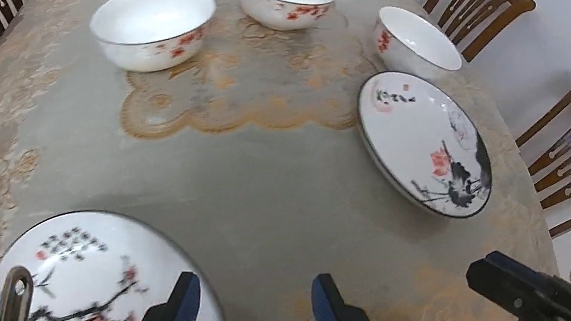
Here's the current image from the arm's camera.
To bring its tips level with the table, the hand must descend 0.08 meters.
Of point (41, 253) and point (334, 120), point (334, 120) is lower.
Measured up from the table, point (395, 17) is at 0.05 meters.
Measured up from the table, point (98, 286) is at 0.02 meters.
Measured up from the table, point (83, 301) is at 0.02 meters.
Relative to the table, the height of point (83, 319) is 0.02 meters.
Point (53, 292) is 0.02 meters above the table.
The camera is 0.22 meters above the table.
